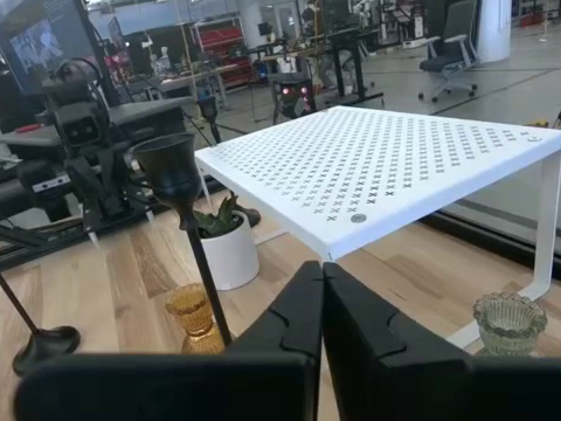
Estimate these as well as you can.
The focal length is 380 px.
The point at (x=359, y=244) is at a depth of 23 centimetres.
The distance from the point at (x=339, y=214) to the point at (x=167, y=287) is 33 centimetres.
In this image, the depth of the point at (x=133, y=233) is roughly 68 centimetres.
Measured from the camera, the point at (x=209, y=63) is 418 centimetres away.
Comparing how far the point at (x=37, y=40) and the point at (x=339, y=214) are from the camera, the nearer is the point at (x=339, y=214).
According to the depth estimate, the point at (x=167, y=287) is 50 centimetres from the camera.
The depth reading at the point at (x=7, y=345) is 45 centimetres.
